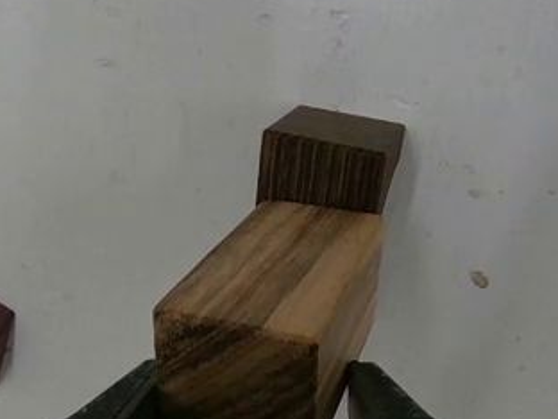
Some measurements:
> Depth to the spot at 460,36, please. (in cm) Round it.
Its depth is about 17cm.
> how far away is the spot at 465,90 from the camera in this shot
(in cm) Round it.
Around 18cm.
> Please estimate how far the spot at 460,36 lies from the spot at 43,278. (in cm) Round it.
Around 15cm, point to point.
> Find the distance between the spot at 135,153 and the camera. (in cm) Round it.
The spot at 135,153 sits about 21cm away.
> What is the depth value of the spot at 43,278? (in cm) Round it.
24cm.
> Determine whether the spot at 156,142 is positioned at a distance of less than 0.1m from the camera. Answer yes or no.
No.
